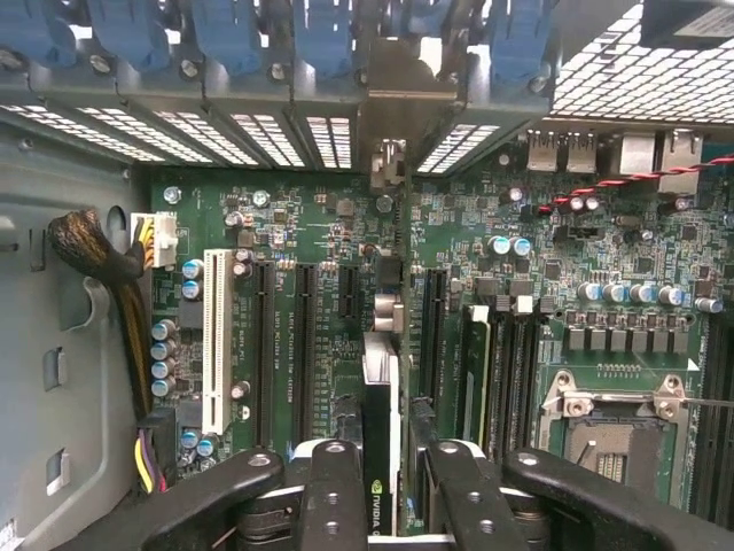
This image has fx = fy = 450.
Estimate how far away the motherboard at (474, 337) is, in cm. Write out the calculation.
Real size ~ 27.3 cm
Edge pixels: (152, 358), (708, 322)
Apparent size = sqrt((708 - 152)**2 + (358 - 322)**2) = 557 px
Distance from the camera = focal length * real size / apparent size = 450 * 27.3 / 557 = 22.1 cm
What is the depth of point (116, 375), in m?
0.201
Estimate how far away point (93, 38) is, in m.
0.101
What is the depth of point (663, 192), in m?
0.190
